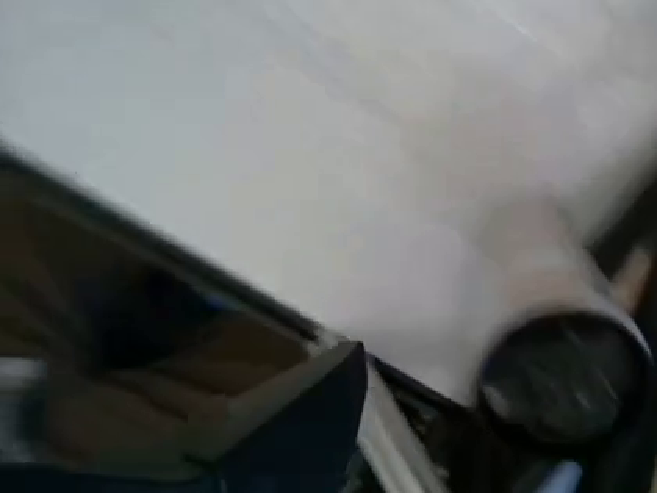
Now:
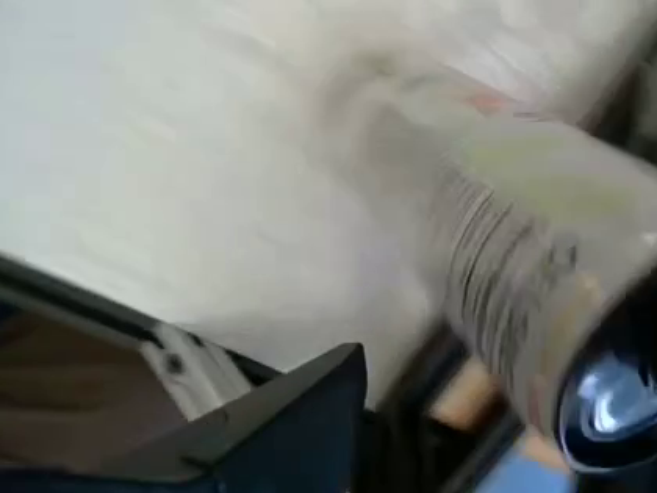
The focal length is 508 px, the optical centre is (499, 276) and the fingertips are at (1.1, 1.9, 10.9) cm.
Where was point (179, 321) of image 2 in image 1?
[341, 329]
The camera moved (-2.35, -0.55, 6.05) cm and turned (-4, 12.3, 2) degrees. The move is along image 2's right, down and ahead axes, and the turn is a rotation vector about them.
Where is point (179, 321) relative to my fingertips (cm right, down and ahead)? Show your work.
Same point in image 1: (341, 329)
Lens distortion: small, but the shift is too small to rely on once the turn is undone
Depth ≈ 22.7 cm
Right of the camera ≈ -14.5 cm
Down from the camera ≈ 2.0 cm
From the fingertips = (right, down, depth) − fingertips = (-14.5, 2.0, 22.7) − (1.1, 1.9, 10.9) = (-15.6, 0.1, 11.8) cm
If I closed now, would that point be between the fingertips? no
